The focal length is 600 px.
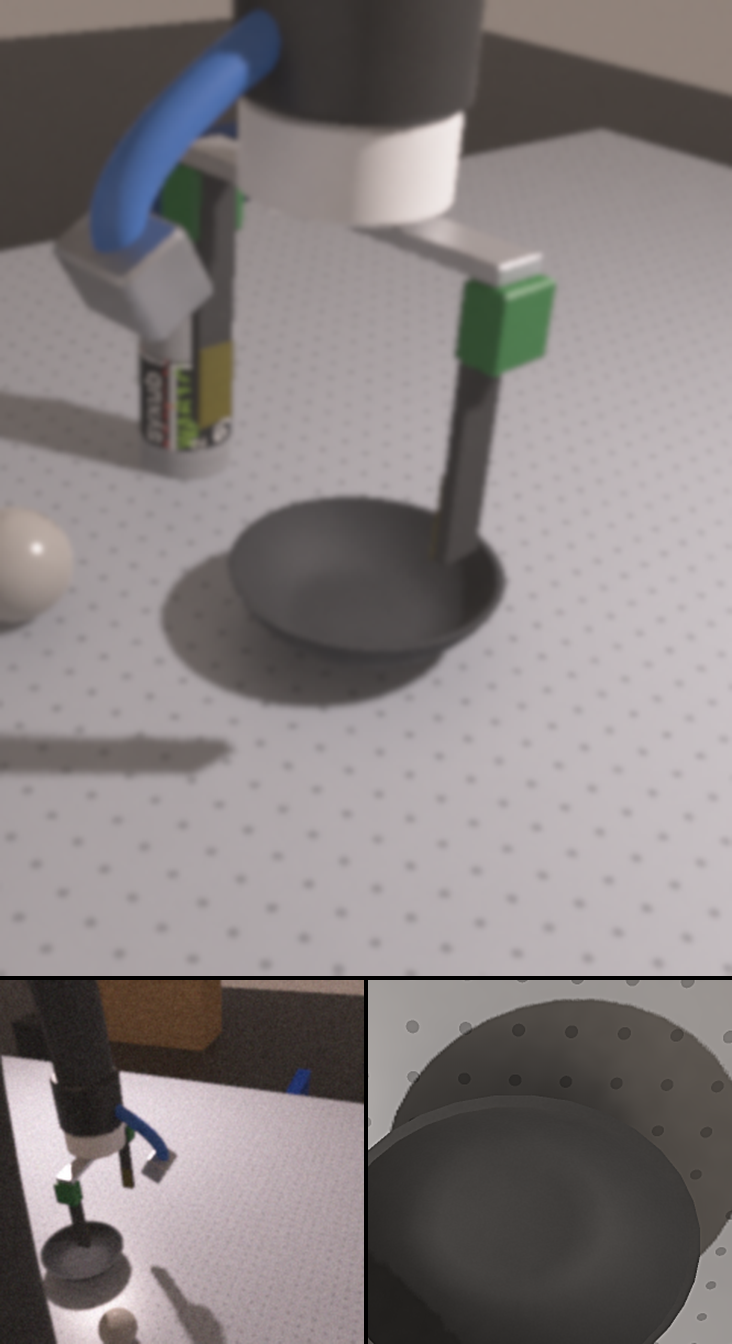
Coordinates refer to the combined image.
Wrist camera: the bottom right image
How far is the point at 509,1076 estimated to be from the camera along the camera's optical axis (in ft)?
0.555

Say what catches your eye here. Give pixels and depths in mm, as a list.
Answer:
- bowl (510, 1246): 192 mm

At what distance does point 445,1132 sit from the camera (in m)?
0.162

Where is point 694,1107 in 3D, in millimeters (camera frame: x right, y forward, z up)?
(41, 181, 16)

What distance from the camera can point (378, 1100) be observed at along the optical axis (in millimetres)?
168

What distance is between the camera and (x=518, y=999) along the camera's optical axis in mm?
159

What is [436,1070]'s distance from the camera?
0.166 m

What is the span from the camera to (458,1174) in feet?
0.583

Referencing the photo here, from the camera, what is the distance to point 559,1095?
174 millimetres

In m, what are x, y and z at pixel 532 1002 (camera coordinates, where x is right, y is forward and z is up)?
(-0.005, 0.160, 0.042)

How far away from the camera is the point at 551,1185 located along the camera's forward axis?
183 mm
